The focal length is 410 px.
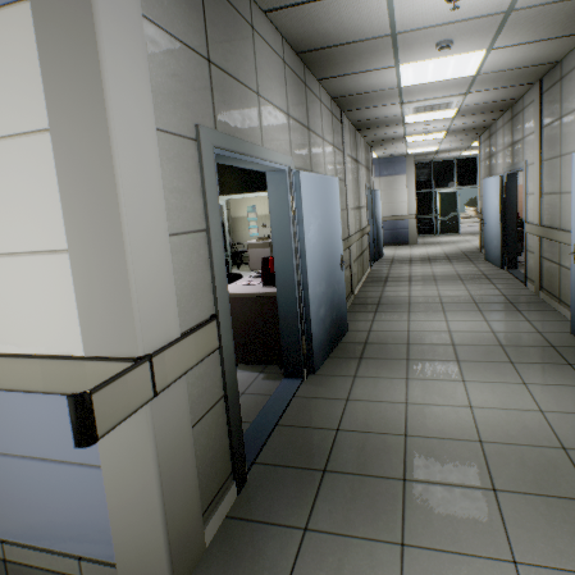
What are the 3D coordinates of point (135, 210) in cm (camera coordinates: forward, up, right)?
(166, 32, -62)

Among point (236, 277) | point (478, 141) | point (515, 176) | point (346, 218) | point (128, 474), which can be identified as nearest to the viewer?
point (128, 474)

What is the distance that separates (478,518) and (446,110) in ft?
23.8

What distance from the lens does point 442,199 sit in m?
17.5

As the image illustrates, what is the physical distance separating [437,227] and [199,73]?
1742 centimetres

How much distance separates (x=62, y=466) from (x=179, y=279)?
105 centimetres

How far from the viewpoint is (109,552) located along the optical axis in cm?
203

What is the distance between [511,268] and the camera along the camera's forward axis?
883cm

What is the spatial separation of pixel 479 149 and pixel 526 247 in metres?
5.52

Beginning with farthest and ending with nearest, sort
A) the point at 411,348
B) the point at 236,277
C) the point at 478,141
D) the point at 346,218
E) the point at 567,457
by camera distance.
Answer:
the point at 478,141 → the point at 346,218 → the point at 236,277 → the point at 411,348 → the point at 567,457

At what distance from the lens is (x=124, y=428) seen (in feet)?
5.93

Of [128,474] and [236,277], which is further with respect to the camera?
[236,277]

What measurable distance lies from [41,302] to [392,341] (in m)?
4.05

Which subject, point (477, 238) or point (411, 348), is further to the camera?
point (477, 238)

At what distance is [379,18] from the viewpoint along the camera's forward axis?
137 inches

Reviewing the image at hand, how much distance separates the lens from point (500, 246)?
29.3 feet

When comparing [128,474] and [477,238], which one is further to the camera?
[477,238]

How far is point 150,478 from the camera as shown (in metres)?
1.82

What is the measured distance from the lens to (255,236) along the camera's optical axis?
13508 millimetres

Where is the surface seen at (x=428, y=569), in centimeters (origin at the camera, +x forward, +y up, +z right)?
(198, -130, 65)

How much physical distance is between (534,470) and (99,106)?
3054mm

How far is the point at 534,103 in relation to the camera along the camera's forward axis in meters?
6.18

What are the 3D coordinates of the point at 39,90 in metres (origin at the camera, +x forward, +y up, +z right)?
(1.62, 0.81, -1.01)
